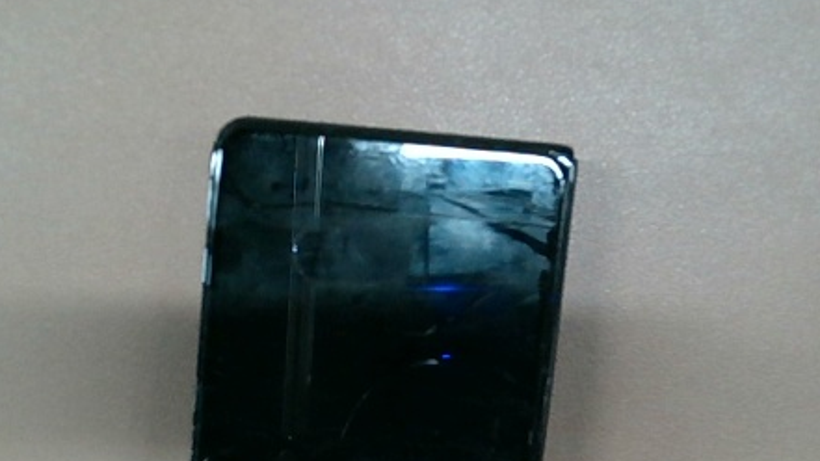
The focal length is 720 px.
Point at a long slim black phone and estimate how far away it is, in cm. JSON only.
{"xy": [367, 417], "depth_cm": 14.1}
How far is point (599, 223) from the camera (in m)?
0.147
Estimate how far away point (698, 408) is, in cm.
15.0
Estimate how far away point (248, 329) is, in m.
0.140
